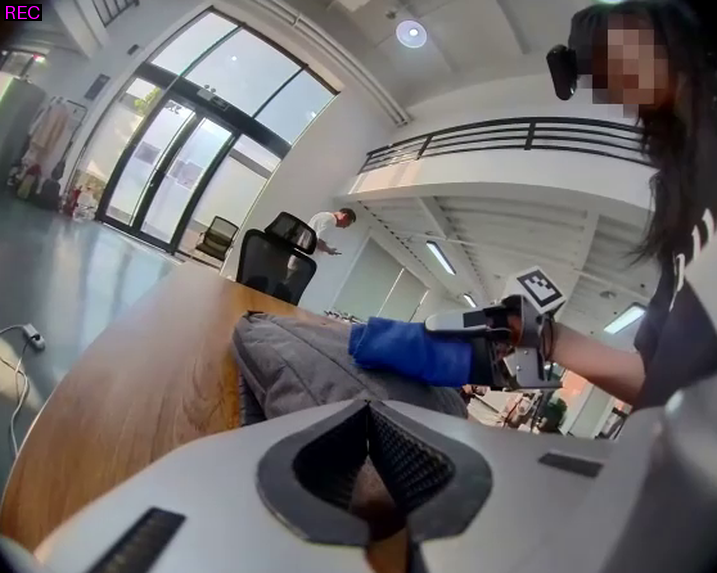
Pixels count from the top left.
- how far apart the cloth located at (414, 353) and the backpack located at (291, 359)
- It comes to 0.15 meters.
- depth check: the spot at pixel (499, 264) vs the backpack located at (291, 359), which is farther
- The spot at pixel (499, 264), I'd say.
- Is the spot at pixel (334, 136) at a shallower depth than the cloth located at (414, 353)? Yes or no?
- No.
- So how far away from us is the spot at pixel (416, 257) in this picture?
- The camera is 5.16 meters from the spot at pixel (416, 257).
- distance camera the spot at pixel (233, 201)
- Maybe 3.10 meters.
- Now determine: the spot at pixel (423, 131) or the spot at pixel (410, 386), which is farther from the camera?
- the spot at pixel (423, 131)
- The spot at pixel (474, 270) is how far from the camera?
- Roughly 3.86 meters.
